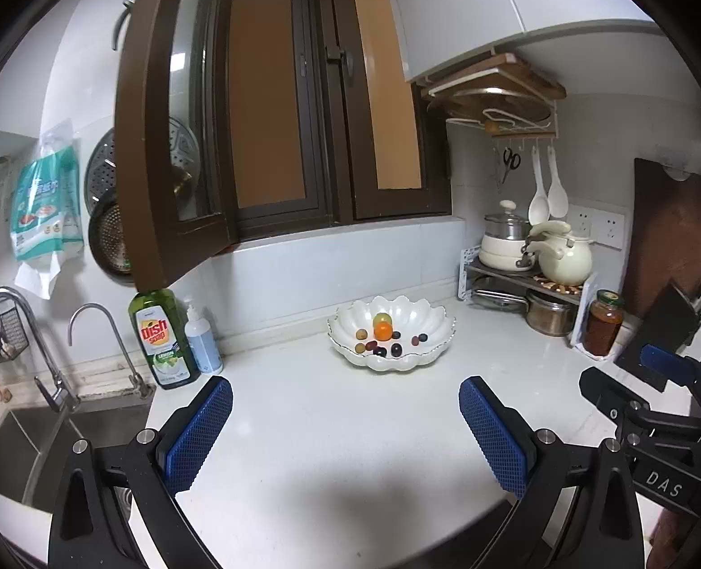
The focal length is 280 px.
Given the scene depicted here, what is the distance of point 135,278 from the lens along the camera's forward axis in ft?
0.924

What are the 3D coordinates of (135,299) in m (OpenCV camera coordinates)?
(-0.426, 0.024, 0.425)

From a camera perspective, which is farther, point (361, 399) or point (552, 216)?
point (552, 216)

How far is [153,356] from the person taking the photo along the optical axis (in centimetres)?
44.4

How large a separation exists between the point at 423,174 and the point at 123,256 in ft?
2.767

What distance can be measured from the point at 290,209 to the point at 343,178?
170 mm

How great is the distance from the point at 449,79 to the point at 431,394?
0.699m

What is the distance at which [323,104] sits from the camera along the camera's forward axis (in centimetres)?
64.0

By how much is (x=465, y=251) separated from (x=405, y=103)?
49.7 centimetres

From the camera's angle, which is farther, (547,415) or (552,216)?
(552,216)

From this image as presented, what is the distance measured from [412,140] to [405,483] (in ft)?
2.817

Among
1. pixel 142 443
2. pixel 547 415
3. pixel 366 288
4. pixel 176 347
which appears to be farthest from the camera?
pixel 366 288

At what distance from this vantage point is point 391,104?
2.293 feet

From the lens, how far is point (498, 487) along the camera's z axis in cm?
24.9

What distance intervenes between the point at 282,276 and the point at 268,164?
0.323 m

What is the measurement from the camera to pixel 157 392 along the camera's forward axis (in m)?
0.468

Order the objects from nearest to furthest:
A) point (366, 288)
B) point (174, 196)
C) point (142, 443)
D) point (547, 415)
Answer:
point (142, 443) → point (174, 196) → point (547, 415) → point (366, 288)

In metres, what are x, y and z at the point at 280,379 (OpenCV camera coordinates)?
(-0.142, 0.192, 0.525)

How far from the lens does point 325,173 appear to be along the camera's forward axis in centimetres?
72.8

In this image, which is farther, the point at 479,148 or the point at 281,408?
the point at 479,148

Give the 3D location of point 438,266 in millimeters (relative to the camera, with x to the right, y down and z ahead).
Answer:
(271, -56, 821)

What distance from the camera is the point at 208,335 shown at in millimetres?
515

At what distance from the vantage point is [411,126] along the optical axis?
74.7 centimetres
